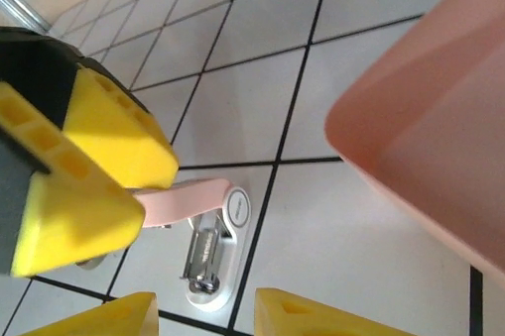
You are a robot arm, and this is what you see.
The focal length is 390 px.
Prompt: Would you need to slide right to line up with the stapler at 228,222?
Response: Yes

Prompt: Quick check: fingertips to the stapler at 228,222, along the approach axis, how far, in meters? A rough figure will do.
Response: 0.10 m

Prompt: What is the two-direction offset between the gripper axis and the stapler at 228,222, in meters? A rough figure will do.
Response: 0.01 m right and 0.05 m down

